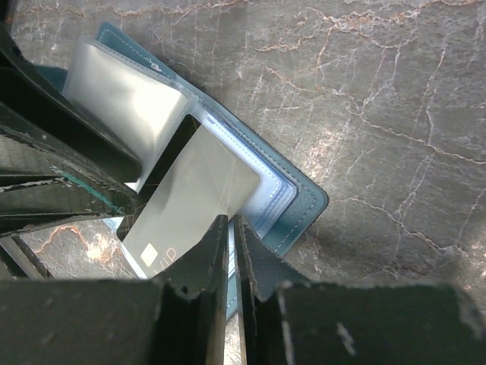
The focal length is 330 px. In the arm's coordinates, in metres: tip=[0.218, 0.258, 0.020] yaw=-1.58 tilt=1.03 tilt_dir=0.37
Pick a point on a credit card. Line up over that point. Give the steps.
Credit card: pixel (191, 191)
Where the gripper would land: (246, 219)
Error right in the picture ≈ -0.024 m
Error up in the picture ≈ 0.014 m
Picture right, in the arm's axes = (cos(yaw), sin(yaw)) = (cos(-1.58), sin(-1.58)) = (-0.009, -1.000)
Picture up, in the arm's axes = (-sin(yaw), cos(yaw)) = (1.000, -0.009)
Move = error right · picture right + error up · picture up = -0.024 · (-0.009, -1.000) + 0.014 · (1.000, -0.009) = (0.014, 0.024) m
Goal = tip + move = (0.218, 0.258) + (0.014, 0.024) = (0.232, 0.282) m
Distance to move = √(0.014² + 0.024²) = 0.028 m
Lined up to begin with (within 0.02 m)? 0.028 ≥ 0.02, so no
